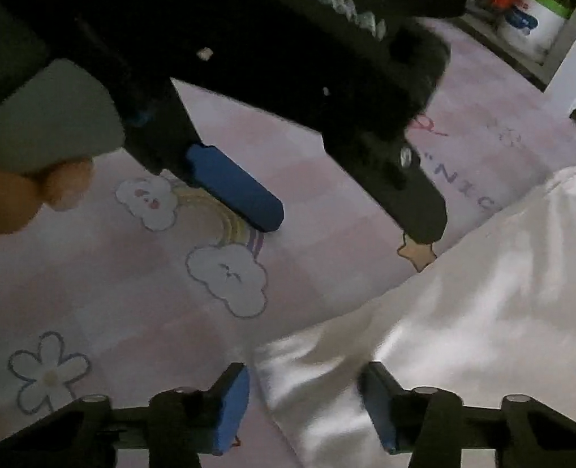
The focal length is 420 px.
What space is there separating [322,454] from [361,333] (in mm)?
54

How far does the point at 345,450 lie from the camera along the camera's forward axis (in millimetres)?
151

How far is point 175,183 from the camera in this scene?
0.23 m

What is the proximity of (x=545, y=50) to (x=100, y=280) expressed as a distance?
1.898ft

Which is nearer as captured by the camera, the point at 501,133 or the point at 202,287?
the point at 202,287

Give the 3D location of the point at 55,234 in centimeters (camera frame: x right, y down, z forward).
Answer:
(-11.8, -0.2, 19.3)

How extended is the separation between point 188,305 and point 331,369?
6.9 cm

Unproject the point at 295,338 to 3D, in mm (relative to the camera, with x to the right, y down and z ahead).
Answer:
(3, 45, 178)

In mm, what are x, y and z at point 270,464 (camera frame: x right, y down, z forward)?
(-7, 87, 143)

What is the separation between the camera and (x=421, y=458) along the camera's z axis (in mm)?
60

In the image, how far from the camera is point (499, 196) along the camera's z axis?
27.6 cm

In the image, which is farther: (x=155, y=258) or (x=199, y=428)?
(x=155, y=258)

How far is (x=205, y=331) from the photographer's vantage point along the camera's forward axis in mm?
178

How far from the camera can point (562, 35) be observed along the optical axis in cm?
42.3

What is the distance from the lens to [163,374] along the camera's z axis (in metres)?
0.16

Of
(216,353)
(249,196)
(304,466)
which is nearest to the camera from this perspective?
(304,466)

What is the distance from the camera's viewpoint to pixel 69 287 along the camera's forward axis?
177 millimetres

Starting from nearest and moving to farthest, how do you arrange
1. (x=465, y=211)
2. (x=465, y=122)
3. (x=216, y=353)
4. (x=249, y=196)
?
(x=216, y=353)
(x=249, y=196)
(x=465, y=211)
(x=465, y=122)

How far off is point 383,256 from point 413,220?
0.317ft

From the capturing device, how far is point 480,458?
15.2 cm

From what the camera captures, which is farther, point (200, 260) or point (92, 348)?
point (200, 260)

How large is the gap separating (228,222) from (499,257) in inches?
5.79
